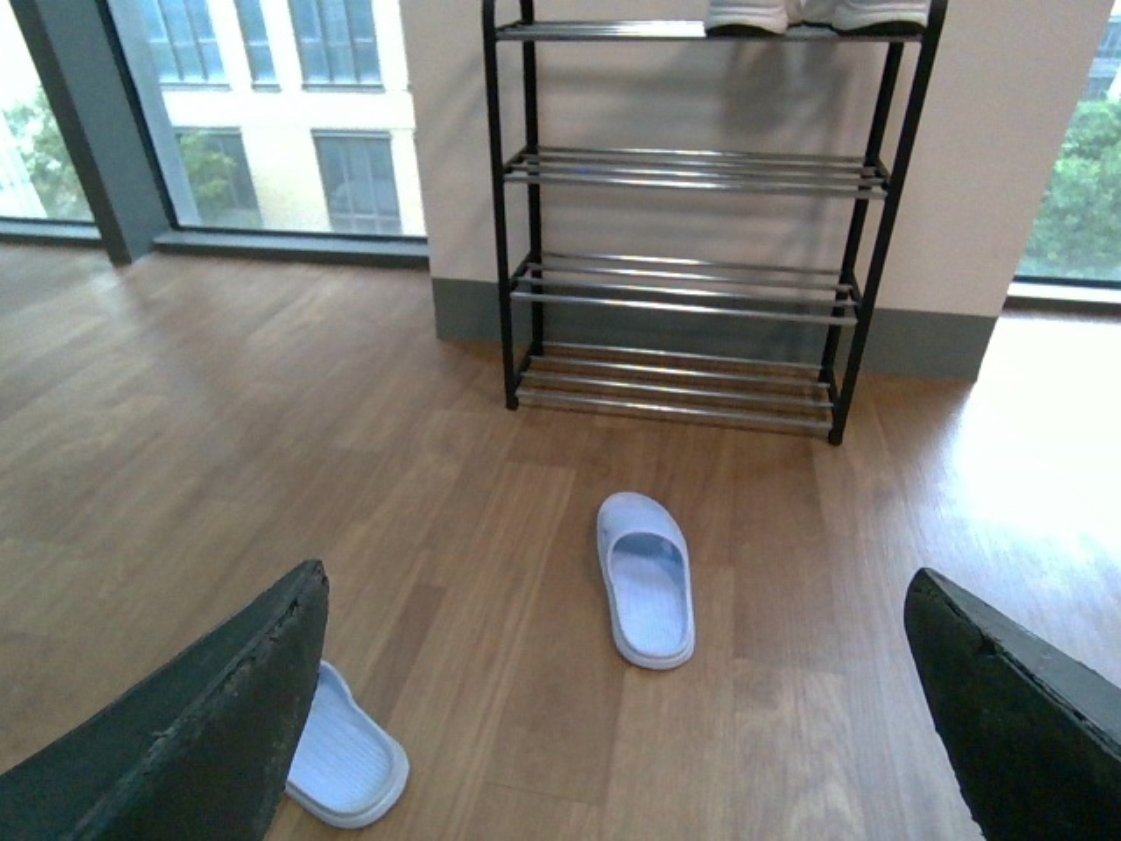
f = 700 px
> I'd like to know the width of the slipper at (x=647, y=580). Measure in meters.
0.101 meters
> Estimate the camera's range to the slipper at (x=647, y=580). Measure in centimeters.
80.5 centimeters
